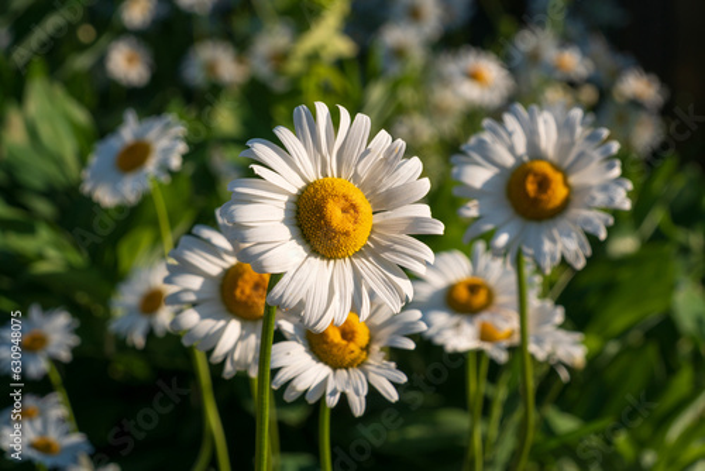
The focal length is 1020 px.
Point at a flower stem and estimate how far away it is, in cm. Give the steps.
Position in the image: (162, 217)
Edge pixels: (154, 179), (168, 257)
Size in pixels = sqrt((168 - 154)**2 + (257 - 179)**2) = 79 px
Real size ~ 2.9 cm
Distance = focal length * real size / size in pixels = 1020 * 2.9 / 79 = 37.4 cm
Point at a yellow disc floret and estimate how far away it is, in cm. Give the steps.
Position in the image: (334, 217)
Edge pixels: (317, 181), (351, 254)
Size in pixels = sqrt((351 - 317)**2 + (254 - 181)**2) = 81 px
Real size ~ 2.0 cm
Distance = focal length * real size / size in pixels = 1020 * 2.0 / 81 = 25.2 cm
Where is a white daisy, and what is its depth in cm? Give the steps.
Position in the image: (333, 216)
Edge pixels: (293, 114), (395, 312)
Size in pixels = sqrt((395 - 293)**2 + (312 - 114)**2) = 223 px
Real size ~ 5.6 cm
Distance = focal length * real size / size in pixels = 1020 * 5.6 / 223 = 25.6 cm
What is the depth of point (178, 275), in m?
0.28
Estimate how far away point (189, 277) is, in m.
0.28
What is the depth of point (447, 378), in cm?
44.0
